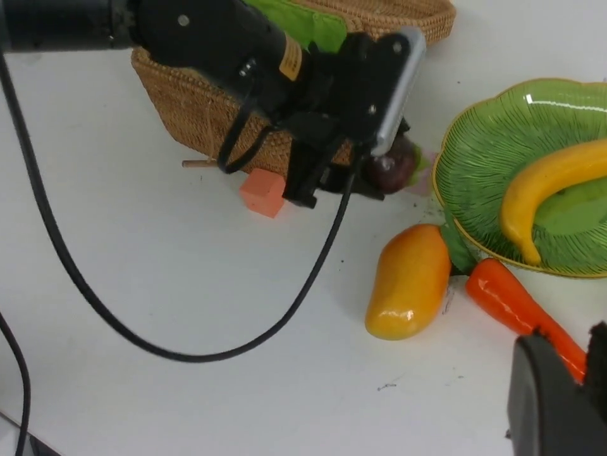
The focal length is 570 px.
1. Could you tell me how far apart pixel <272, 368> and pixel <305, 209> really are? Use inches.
7in
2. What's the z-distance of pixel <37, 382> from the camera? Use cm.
58cm
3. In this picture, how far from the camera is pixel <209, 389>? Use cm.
53cm
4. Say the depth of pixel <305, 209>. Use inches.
25in
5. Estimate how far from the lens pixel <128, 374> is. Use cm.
56cm
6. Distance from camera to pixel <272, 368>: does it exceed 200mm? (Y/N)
Y
